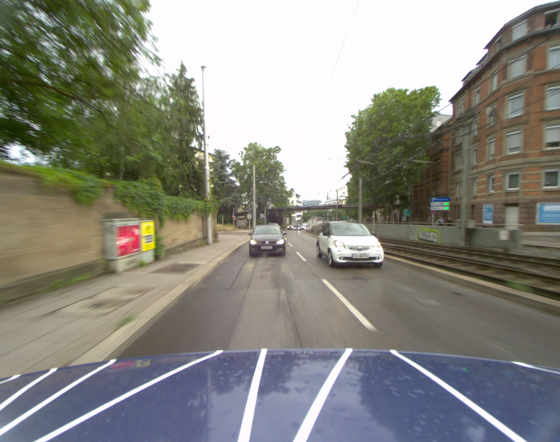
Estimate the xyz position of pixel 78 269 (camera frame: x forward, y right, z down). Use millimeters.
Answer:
(5585, -4762, 1137)

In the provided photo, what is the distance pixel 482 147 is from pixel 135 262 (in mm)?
35260

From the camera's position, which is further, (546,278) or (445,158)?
(445,158)

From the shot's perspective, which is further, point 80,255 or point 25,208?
point 80,255

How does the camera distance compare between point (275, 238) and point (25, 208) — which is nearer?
point (25, 208)

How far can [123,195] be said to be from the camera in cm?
712

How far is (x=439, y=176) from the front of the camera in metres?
41.1

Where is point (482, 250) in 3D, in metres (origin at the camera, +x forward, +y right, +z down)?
(13.57, 10.23, 1.51)

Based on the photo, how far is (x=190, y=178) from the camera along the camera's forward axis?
16.1 meters

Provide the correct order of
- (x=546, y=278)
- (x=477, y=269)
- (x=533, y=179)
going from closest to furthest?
1. (x=546, y=278)
2. (x=477, y=269)
3. (x=533, y=179)

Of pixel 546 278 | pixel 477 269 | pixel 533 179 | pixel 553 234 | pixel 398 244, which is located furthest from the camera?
pixel 533 179

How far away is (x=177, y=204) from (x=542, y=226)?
3009cm

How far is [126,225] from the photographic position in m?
6.92

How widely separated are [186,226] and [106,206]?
595 centimetres

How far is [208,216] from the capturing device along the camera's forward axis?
1513 cm

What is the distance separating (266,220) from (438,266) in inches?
2197

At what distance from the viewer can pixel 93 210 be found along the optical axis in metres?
6.09

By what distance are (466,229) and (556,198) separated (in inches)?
582

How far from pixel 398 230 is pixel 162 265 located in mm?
22090

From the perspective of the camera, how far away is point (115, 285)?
228 inches

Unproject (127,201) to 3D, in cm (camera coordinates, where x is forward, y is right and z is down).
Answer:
(741, -470, -59)

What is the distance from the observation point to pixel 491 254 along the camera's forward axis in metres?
12.3

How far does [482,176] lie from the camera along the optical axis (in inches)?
1141
